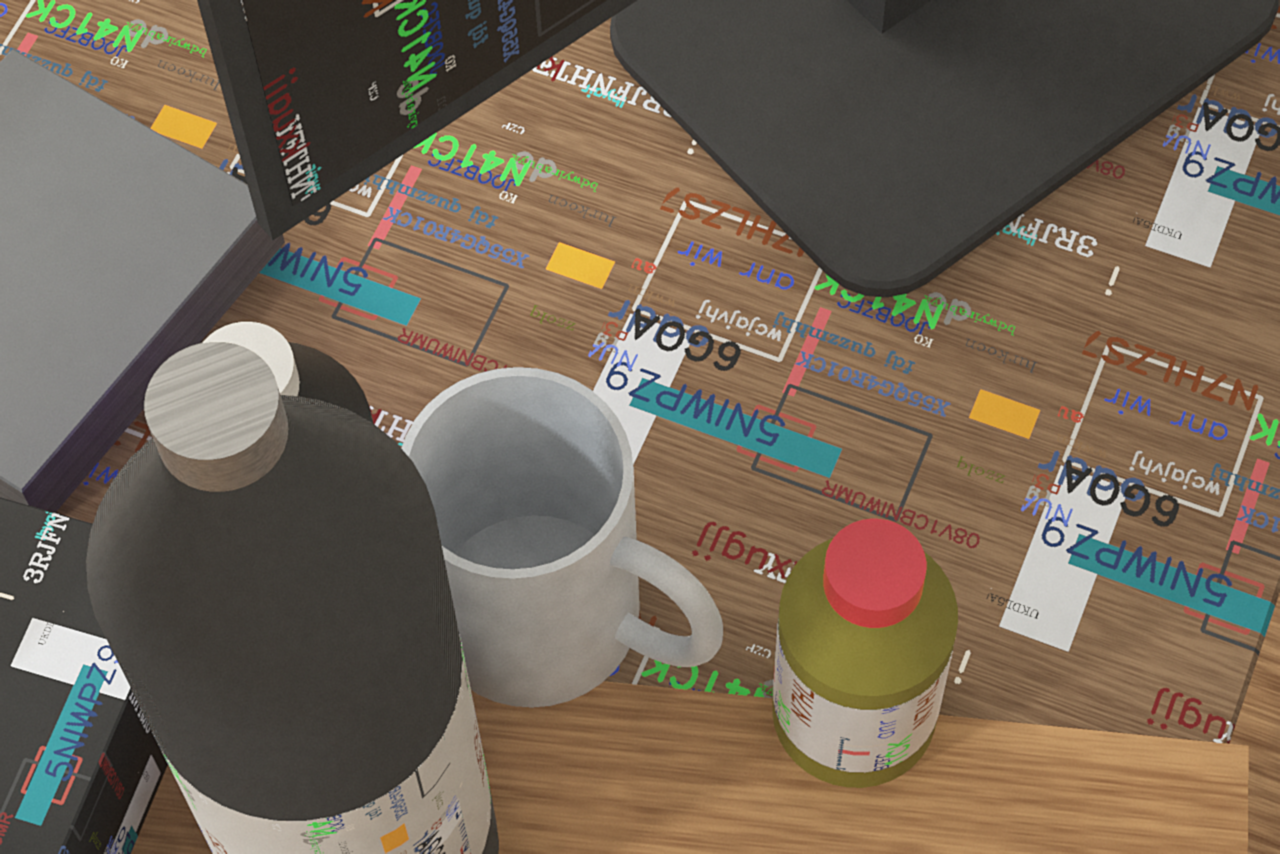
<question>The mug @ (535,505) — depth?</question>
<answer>90.5 cm.</answer>
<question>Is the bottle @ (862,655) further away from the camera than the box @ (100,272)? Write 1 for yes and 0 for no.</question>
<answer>0</answer>
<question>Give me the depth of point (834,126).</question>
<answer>The depth is 97.9 cm.</answer>
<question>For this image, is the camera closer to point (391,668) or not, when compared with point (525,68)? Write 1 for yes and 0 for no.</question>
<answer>1</answer>
